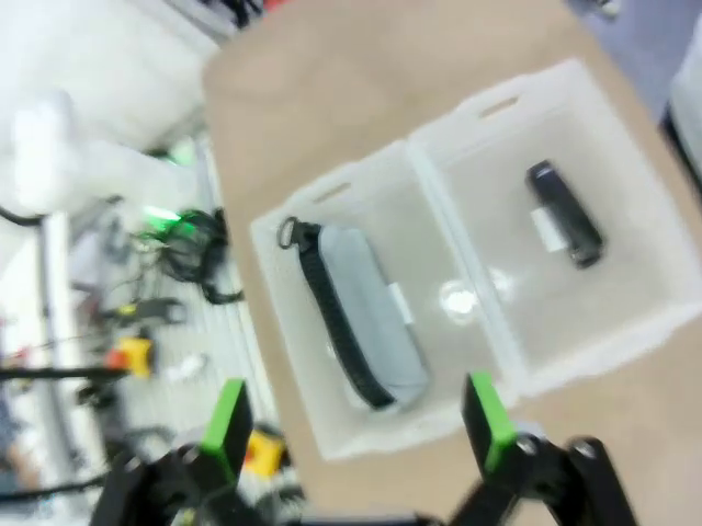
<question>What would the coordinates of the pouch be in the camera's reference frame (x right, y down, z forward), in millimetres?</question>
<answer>(18, 54, 438)</answer>
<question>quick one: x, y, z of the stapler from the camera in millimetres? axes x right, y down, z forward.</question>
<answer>(211, -55, 351)</answer>
